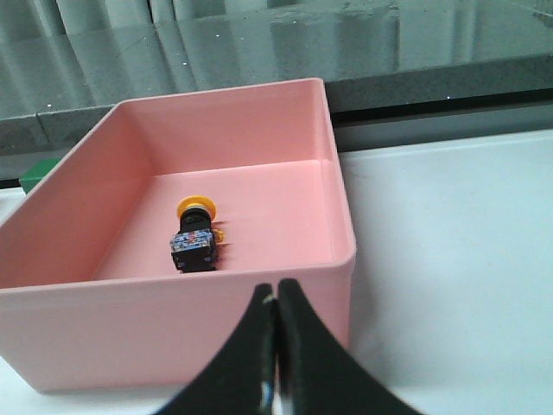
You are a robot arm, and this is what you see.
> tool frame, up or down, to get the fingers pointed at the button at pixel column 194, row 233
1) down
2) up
1
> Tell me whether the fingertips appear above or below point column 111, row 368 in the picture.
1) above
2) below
1
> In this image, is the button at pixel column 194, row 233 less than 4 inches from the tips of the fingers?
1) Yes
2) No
2
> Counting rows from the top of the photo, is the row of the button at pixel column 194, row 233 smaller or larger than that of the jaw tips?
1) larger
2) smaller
2
